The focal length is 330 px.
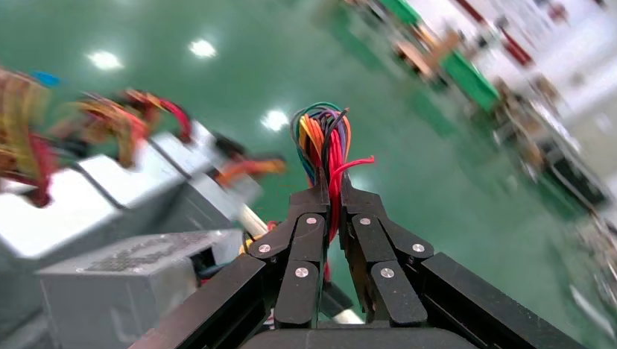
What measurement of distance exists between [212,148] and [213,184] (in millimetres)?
64

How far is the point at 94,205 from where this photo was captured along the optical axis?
0.311 m

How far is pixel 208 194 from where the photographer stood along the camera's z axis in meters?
0.396

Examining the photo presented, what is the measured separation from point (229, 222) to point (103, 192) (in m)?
0.136

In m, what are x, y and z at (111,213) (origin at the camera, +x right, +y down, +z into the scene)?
(-0.194, 0.039, 0.319)

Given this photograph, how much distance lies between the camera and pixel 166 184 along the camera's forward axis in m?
0.376

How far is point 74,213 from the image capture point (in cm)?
29.5

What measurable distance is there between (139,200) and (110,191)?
2.9 centimetres

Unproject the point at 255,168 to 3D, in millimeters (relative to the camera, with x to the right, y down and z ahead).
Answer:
(-69, -7, 427)

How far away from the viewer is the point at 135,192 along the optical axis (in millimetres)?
346

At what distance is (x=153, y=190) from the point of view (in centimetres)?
36.2

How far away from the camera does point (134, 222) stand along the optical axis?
0.374 meters

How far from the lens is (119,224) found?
0.344 metres

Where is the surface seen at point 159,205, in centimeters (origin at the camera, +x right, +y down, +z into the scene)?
(-18.3, 3.8, 39.8)

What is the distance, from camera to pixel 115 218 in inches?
12.85
